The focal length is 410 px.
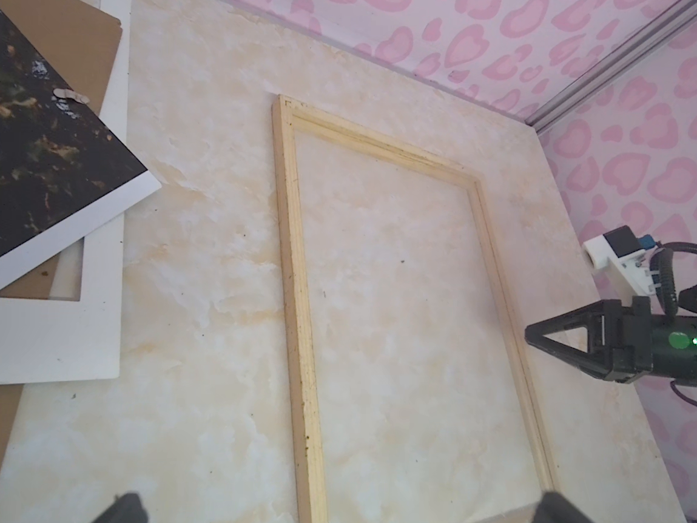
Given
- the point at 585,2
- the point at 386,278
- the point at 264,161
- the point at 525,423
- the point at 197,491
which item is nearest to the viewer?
the point at 197,491

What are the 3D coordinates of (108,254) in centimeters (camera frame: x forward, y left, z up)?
(29.3, 17.5, 0.4)

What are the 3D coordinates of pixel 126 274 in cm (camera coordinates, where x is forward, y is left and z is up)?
(29.9, 16.6, -1.0)

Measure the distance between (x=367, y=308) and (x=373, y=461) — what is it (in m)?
0.136

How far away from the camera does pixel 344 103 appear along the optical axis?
0.528 meters

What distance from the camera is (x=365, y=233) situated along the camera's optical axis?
0.459m

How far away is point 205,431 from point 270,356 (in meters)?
0.076

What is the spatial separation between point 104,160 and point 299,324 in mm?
197

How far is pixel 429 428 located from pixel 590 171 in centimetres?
65.8

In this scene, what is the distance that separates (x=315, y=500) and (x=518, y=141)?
27.96 inches

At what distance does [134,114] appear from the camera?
1.160 ft

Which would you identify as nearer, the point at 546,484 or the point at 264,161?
the point at 264,161

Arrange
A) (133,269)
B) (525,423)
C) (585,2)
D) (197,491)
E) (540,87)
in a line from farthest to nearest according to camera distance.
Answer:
(540,87) > (585,2) > (525,423) > (133,269) > (197,491)

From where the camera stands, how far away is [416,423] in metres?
0.400

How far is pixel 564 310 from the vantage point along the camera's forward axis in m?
0.651

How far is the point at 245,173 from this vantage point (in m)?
0.397

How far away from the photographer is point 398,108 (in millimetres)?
595

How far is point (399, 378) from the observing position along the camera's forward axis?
409mm

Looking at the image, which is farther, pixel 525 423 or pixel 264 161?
pixel 525 423

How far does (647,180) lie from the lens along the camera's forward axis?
29.52 inches

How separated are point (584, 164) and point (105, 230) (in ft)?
2.797

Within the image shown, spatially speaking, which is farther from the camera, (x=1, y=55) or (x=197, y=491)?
(x=1, y=55)

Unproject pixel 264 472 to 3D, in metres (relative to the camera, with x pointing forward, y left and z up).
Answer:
(0.301, 0.064, -0.150)
